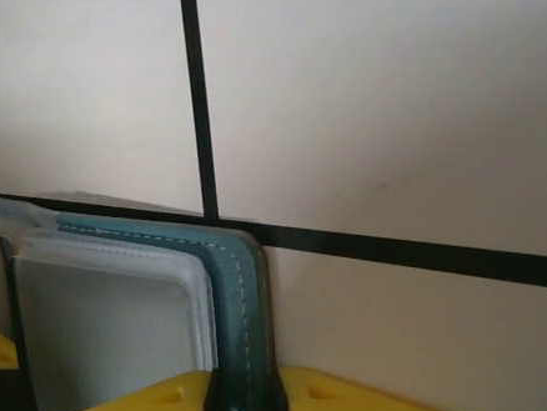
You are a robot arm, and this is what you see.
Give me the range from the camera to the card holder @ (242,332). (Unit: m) 0.090 metres
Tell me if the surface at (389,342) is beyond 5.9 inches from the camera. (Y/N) N
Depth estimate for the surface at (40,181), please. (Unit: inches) 5.1 inches
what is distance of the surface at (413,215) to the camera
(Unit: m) 0.070 metres
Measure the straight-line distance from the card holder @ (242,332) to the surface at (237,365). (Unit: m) 0.007 metres
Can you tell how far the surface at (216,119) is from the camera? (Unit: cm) 8.7 centimetres
